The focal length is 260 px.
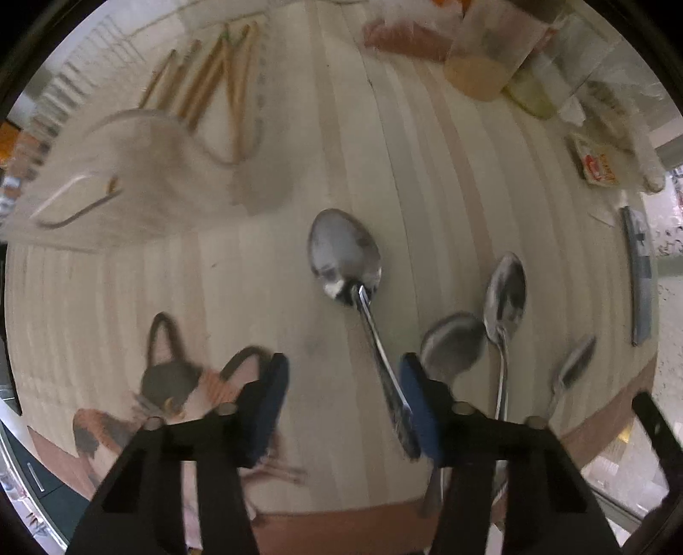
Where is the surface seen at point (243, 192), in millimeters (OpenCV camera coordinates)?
(-60, -59, 141)

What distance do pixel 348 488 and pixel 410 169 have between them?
207 mm

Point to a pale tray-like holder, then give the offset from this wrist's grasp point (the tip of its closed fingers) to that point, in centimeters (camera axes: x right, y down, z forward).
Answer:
(162,170), offset (-13.0, -12.1, 1.0)

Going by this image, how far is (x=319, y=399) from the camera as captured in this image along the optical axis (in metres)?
0.137

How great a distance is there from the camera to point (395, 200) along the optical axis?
144 millimetres

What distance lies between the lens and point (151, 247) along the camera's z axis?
0.138m

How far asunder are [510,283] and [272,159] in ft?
0.523

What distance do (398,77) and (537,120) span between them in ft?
0.457

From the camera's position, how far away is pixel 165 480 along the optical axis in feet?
0.148

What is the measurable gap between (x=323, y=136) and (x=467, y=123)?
108mm

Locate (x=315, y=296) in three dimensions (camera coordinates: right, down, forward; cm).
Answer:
(-1.5, 0.4, 14.0)

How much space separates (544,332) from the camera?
0.471 ft

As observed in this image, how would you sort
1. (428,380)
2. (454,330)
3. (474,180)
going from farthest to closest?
1. (474,180)
2. (454,330)
3. (428,380)

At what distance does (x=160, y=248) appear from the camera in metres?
0.138

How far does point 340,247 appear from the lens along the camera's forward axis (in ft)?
0.462

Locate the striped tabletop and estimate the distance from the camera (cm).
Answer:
(278, 278), 14.0 cm

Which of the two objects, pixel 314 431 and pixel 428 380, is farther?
pixel 314 431

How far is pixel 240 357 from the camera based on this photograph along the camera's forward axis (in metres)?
0.137

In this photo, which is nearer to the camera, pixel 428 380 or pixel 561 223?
pixel 428 380
